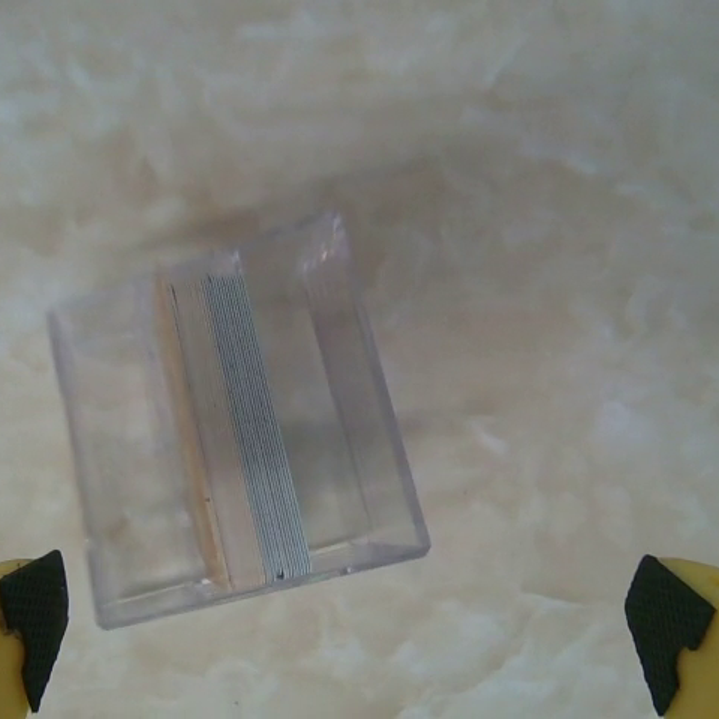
1. Is the upright credit cards's width bigger than 2.7 centimetres?
no
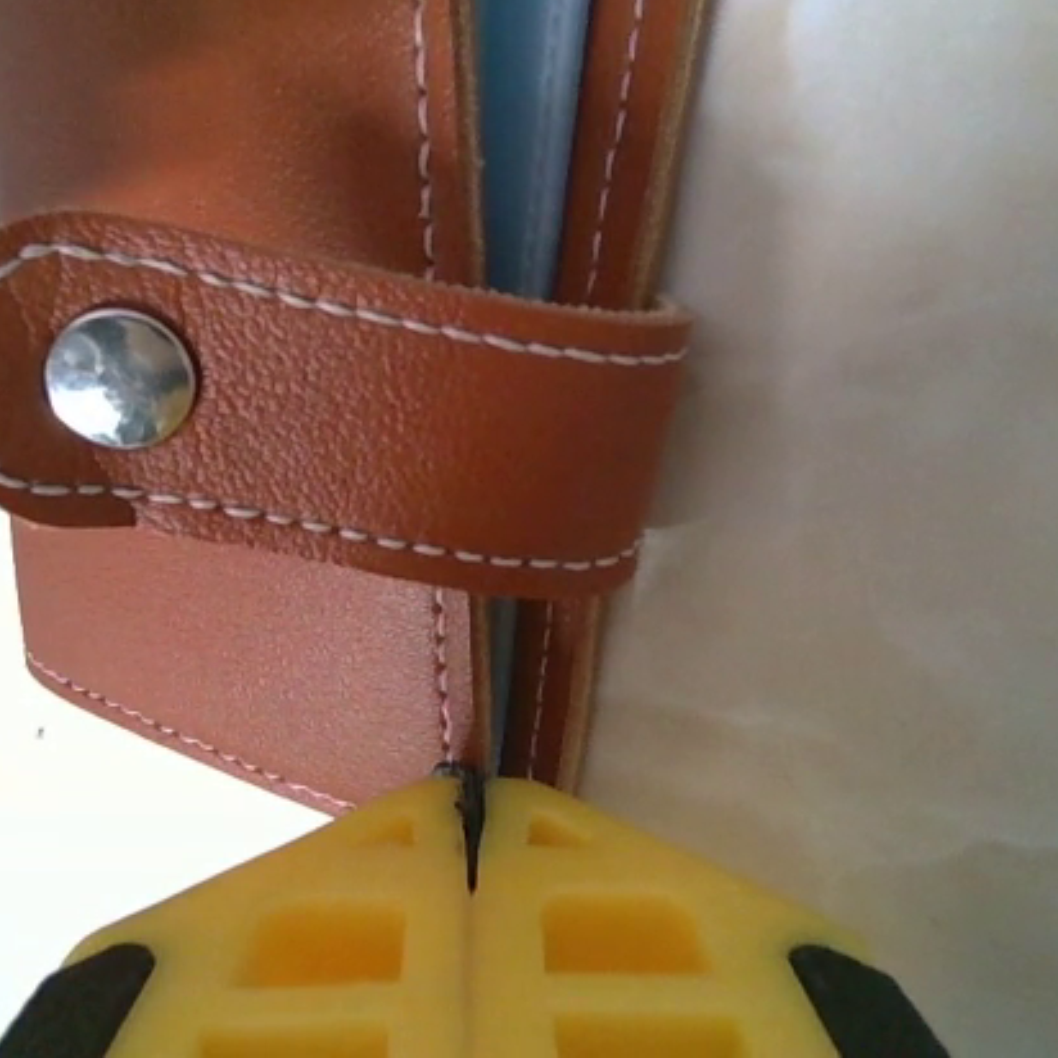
2. Is the shiny metal snap's width bigger than 2.5 centimetres?
no
